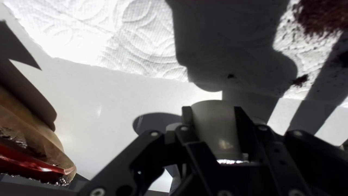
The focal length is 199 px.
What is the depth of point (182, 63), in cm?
15.1
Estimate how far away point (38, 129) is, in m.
0.224
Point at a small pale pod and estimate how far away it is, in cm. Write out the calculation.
Position in the image: (217, 130)
Edge pixels: (209, 100), (226, 159)
Span in pixels = √((226 - 209)² + (159 - 100)²) = 61 px
Real span ≈ 4.6 cm
Depth = focal length × real span / span in pixels = 199 × 4.6 / 61 = 15.0 cm
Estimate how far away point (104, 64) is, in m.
0.163
